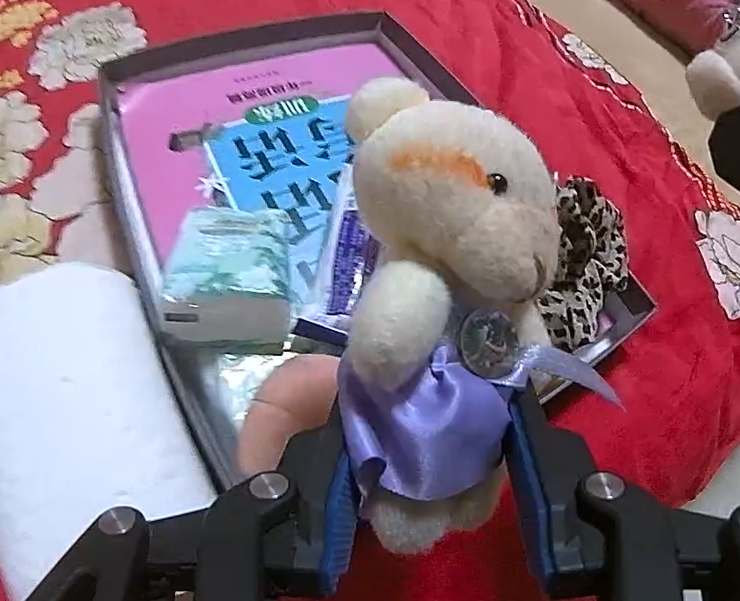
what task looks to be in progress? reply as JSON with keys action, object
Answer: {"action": "holding with gripper, likely moving into or out of the box", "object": "plush toy"}
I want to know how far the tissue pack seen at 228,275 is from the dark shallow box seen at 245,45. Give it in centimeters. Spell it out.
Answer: Twenty-two centimetres
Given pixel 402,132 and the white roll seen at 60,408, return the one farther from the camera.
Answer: The white roll seen at 60,408
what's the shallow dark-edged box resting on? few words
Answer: a red floral bedspread or cloth
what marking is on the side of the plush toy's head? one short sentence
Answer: There's an orange streak on its pale fuzzy head, running up to the eye.
